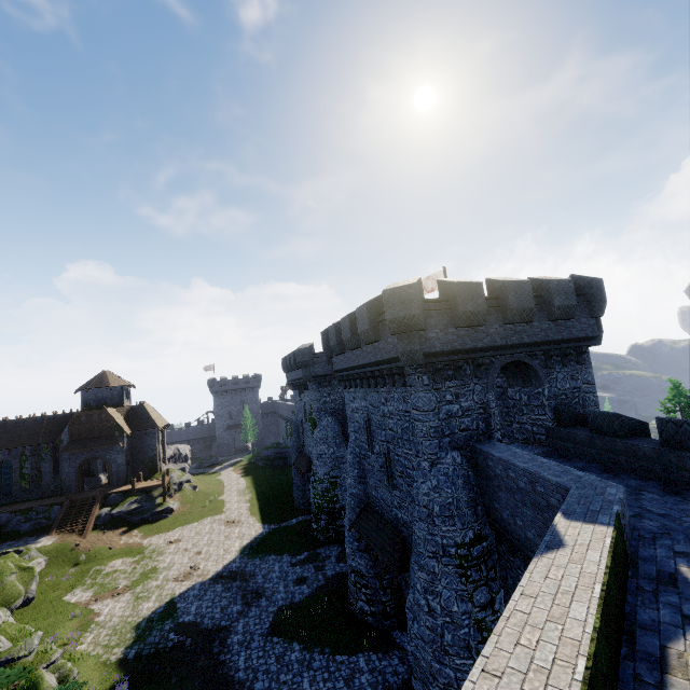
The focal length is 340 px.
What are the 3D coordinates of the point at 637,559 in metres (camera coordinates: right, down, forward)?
(5.88, 4.30, 6.93)

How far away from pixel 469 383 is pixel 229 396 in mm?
71639

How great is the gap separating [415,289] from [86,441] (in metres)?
43.6

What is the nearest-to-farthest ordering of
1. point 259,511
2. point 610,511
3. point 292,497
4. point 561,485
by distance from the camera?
point 610,511
point 561,485
point 259,511
point 292,497

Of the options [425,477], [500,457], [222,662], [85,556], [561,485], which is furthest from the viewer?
[85,556]

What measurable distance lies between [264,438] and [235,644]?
61790mm

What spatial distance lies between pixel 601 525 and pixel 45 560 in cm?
3974

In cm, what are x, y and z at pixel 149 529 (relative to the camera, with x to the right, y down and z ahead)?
(-2012, 1901, 3547)

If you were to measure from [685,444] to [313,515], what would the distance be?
94.5ft

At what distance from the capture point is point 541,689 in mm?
3371

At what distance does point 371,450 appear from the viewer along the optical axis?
61.7 ft

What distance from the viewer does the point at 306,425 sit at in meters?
35.5

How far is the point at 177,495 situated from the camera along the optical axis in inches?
1671

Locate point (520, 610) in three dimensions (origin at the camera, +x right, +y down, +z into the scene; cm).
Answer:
(226, 343, 445)

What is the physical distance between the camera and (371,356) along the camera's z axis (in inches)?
658

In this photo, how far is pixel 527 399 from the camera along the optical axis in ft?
54.4

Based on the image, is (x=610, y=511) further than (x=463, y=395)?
No

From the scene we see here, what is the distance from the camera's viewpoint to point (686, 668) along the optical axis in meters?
4.51

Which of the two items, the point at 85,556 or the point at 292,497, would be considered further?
the point at 292,497

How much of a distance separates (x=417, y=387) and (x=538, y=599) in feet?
31.2

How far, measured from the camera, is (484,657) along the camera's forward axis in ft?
12.5

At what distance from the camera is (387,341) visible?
1491cm

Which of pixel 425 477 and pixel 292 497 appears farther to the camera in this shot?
pixel 292 497
